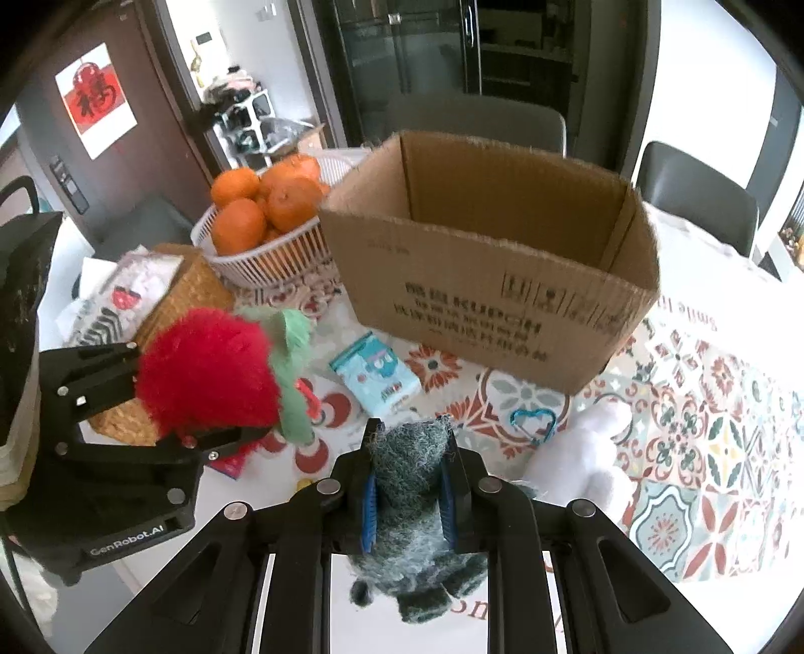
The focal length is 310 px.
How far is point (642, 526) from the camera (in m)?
0.182
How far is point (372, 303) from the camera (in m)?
0.272
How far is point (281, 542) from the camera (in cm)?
5.5
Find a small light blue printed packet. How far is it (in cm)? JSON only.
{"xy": [375, 375], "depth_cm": 26.4}
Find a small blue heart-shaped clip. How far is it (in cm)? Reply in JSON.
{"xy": [533, 423], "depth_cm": 25.2}
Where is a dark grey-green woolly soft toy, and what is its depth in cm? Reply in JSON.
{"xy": [412, 467], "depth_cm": 8.5}
